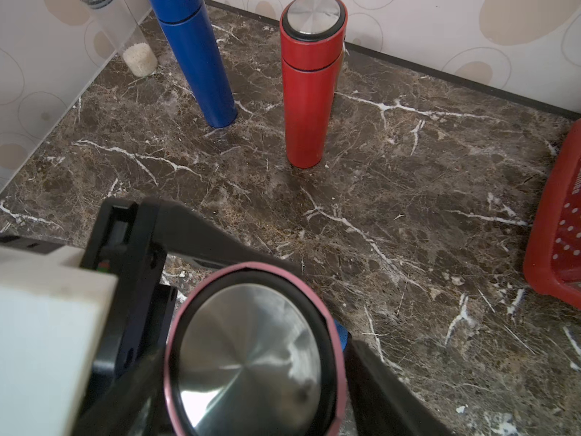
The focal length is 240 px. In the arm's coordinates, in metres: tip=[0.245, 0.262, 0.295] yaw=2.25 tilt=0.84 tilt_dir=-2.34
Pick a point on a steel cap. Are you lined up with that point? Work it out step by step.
Steel cap: at (250, 358)
Going straight down, the gripper lands at: (258, 355)
Gap right in the picture ≈ -0.001 m
Gap up in the picture ≈ 0.001 m
Picture right, in the arm's axes = (cos(yaw), sin(yaw)) = (cos(2.25), sin(2.25)) = (-0.628, 0.778)
Picture up, in the arm's axes = (-sin(yaw), cos(yaw)) = (-0.778, -0.628)
Move = gap right × picture right + gap up × picture up = -0.001 × (-0.628, 0.778) + 0.001 × (-0.778, -0.628) = (0.000, -0.001) m
Goal = tip + move = (0.245, 0.262) + (0.000, -0.001) = (0.245, 0.261) m
Length of the move = √(0.000² + (-0.001)²) = 0.001 m
Lined up (within 0.02 m)? 0.001 < 0.02, so yes
